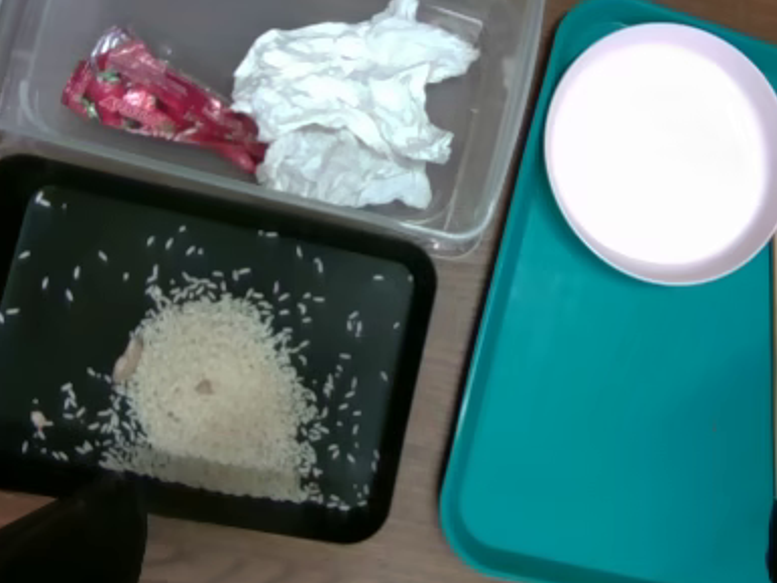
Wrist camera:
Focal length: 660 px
Query: Tell the distance of the fingers tips to the black tray at pixel (x=7, y=356). (in inches)
Result: 16.2 in.
Query: Align with the teal tray at pixel (x=608, y=493): left or right?
Result: Right.
